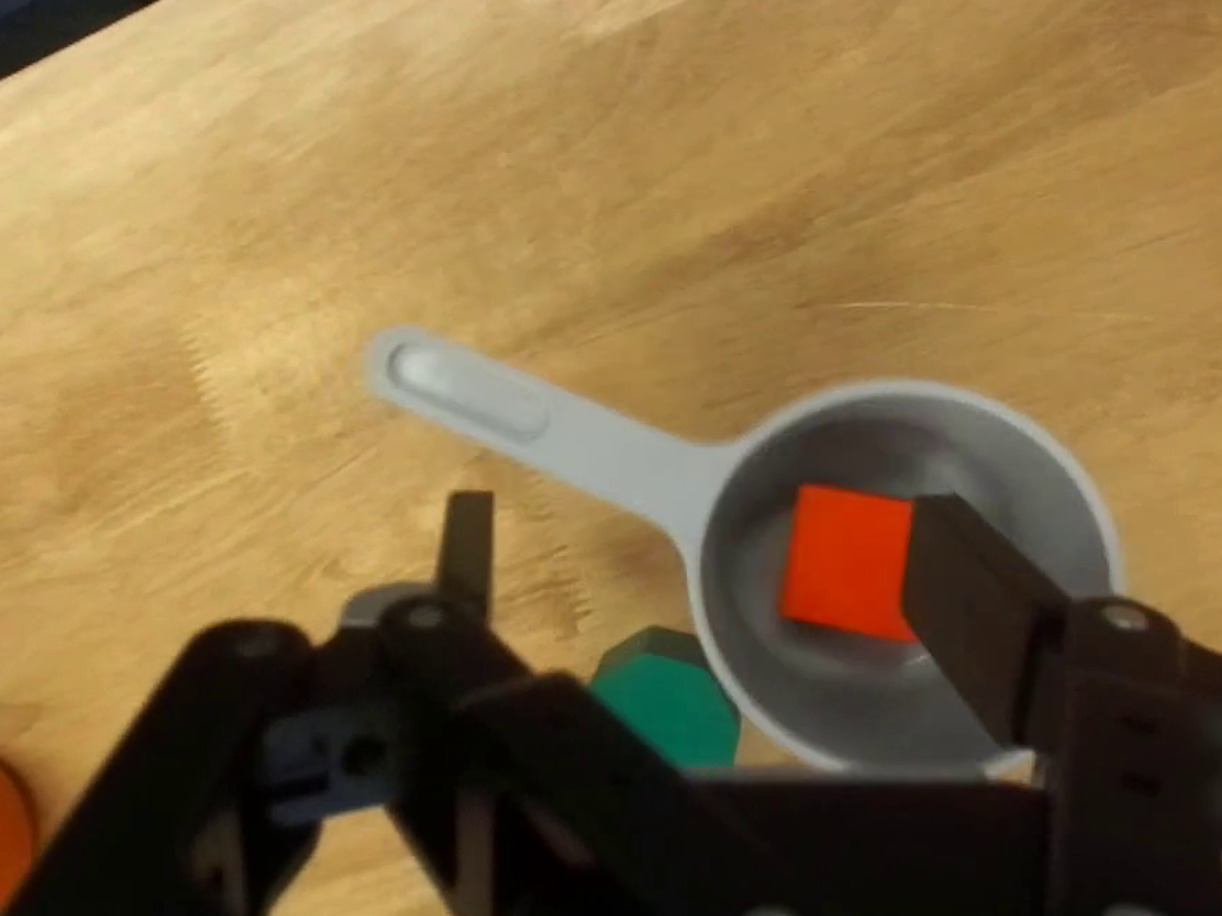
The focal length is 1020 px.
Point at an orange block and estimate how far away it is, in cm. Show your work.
Pixel: (843, 563)
Edge pixels: (844, 632), (870, 493)
Apparent size = sqrt((870 - 844)^2 + (632 - 493)^2) = 141 px
Actual size ≈ 3.3 cm
Distance from the camera = focal length * actual size / apparent size = 1020 * 3.3 / 141 = 23.9 cm
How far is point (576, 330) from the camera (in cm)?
28.6
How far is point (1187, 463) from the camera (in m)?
0.258
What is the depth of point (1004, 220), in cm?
26.7
